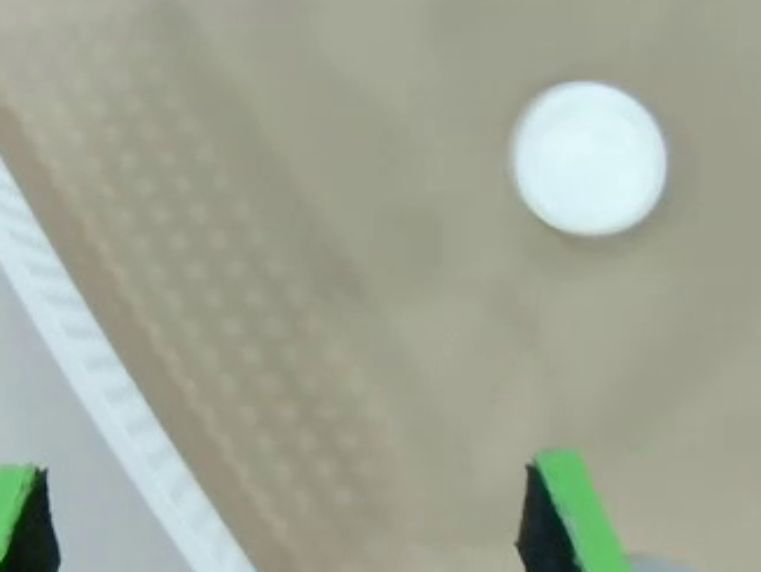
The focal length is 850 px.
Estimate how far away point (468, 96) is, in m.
0.298
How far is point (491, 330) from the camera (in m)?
0.290
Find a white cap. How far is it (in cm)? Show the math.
Position in the image: (587, 145)
Edges: (589, 82), (589, 234)
Apparent span = 234 - 82 = 152 px
Real span: about 5.4 cm
Distance = focal length * real span / apparent span = 850 * 5.4 / 152 = 30.2 cm
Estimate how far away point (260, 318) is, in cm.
29.5
